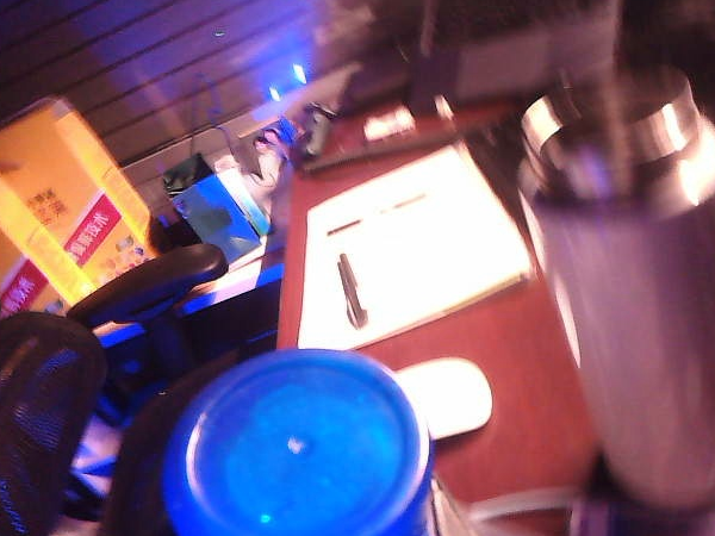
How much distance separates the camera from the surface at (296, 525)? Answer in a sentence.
From where the picture was taken, the surface at (296, 525) is about 0.067 m away.
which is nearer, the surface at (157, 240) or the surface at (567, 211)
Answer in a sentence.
In the depth comparison of the surface at (157, 240) and the surface at (567, 211), the closer one is the surface at (567, 211).
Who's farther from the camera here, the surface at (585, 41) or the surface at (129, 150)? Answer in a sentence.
As for the surface at (585, 41) and the surface at (129, 150), the farther away is the surface at (129, 150).
